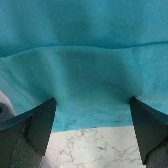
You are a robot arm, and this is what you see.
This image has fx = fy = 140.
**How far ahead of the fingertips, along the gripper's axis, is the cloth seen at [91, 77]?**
0.8 centimetres.

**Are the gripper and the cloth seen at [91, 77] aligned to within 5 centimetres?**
Yes.

